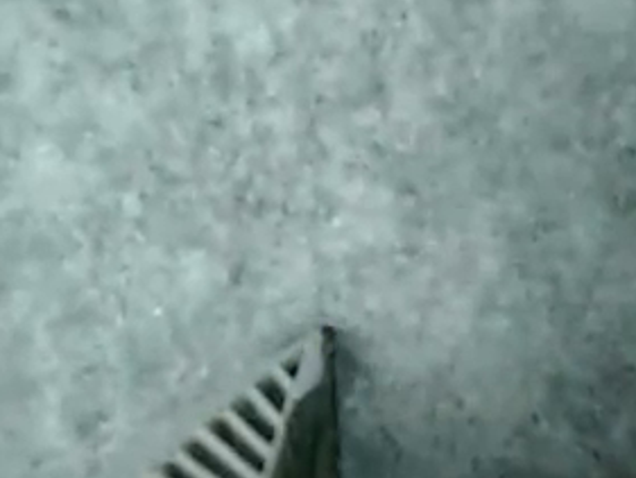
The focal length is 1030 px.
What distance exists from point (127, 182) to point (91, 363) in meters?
0.022

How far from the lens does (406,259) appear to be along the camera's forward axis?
126mm

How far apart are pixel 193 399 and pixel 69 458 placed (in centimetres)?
1.6

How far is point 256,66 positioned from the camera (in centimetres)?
12.3

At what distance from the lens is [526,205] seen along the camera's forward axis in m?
0.127

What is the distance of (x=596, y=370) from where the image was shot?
0.426 feet

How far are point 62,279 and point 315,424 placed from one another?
0.113 feet

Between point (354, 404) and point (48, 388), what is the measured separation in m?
0.036

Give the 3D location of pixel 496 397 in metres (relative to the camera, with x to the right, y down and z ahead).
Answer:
(0.023, 0.020, 0.129)

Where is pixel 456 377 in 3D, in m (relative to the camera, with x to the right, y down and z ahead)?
(0.017, 0.017, 0.128)

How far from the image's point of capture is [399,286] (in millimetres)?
127

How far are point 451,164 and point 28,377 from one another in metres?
0.056

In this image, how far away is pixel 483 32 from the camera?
124mm

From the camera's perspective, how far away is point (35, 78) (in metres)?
0.121

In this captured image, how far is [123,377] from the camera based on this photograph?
125 millimetres

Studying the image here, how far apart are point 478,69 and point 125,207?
0.045 m

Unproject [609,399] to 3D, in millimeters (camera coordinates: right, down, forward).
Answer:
(38, 21, 131)

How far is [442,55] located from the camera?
0.124 m
